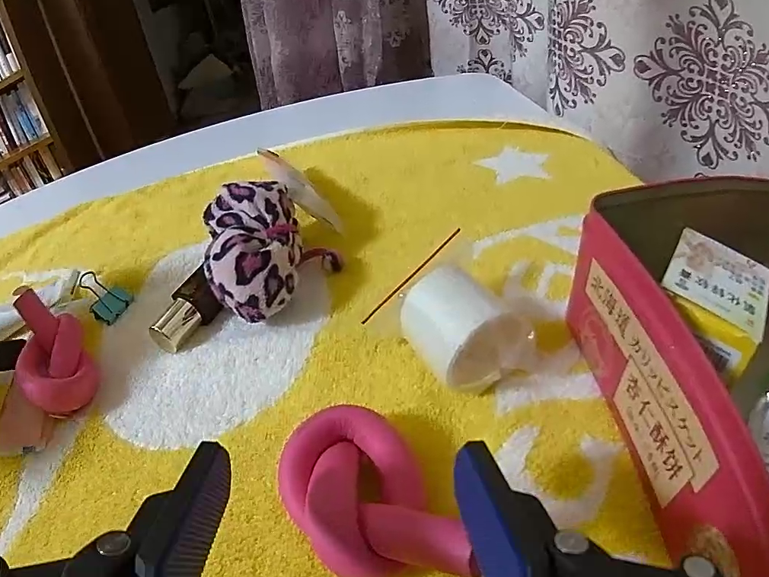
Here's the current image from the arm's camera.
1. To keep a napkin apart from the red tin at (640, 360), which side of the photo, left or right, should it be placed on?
left
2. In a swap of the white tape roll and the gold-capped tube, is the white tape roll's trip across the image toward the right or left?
left
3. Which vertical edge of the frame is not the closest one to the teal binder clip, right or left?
right
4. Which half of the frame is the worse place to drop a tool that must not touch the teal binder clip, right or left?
left
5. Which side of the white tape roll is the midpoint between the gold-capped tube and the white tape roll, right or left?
left
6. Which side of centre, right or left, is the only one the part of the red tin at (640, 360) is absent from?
left
